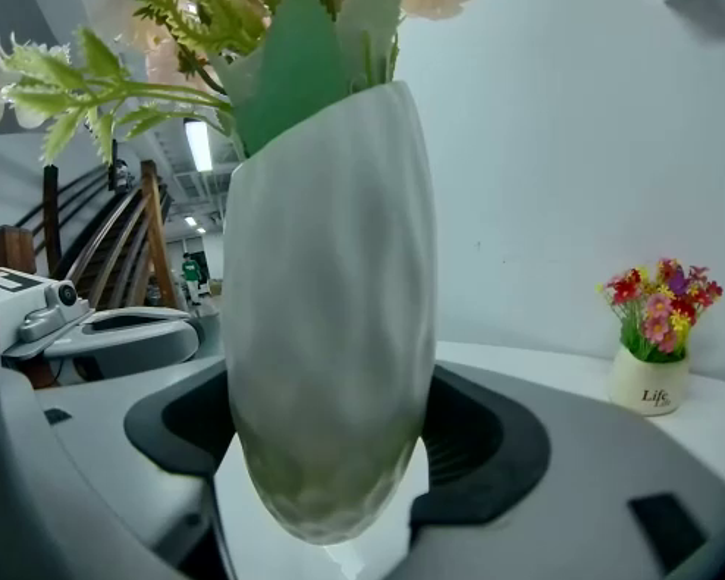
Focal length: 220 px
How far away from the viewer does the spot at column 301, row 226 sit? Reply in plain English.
Close to 0.07 metres.
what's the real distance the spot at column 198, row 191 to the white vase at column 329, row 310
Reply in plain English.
I'd say 4.32 metres.
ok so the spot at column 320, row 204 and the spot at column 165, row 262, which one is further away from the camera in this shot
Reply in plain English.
It's the spot at column 165, row 262.
